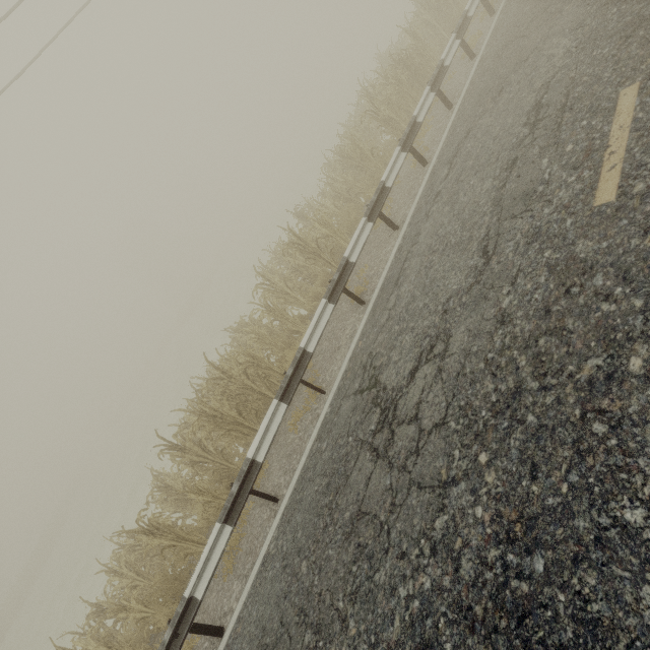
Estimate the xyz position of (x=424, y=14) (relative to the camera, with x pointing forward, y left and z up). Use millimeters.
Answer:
(11883, -3621, 11344)

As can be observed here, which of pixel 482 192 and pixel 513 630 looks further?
pixel 482 192

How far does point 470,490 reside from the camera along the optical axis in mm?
2865

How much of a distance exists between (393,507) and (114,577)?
742cm

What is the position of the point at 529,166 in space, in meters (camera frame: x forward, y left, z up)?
(4.45, -2.80, 2.18)

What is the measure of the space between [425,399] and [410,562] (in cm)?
160

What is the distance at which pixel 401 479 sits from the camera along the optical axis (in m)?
3.52

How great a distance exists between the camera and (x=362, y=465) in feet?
13.6

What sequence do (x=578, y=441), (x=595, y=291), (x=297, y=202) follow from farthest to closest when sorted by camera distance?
(x=297, y=202)
(x=595, y=291)
(x=578, y=441)

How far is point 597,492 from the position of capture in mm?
2188

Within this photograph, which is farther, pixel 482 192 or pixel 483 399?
pixel 482 192

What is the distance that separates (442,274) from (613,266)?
7.00 feet

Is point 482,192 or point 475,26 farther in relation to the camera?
point 475,26

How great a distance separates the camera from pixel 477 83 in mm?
7500

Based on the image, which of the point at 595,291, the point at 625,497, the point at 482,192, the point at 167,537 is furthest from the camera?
the point at 167,537

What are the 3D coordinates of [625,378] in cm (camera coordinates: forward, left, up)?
(238, -220, -39)

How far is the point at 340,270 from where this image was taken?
6.27 metres

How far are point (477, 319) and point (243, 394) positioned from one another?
5218 millimetres

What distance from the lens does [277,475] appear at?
6141 mm

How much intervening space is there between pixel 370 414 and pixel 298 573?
2163 millimetres

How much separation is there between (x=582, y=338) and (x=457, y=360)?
3.99ft

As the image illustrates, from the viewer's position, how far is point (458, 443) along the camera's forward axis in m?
3.19

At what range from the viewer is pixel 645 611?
1.78 m
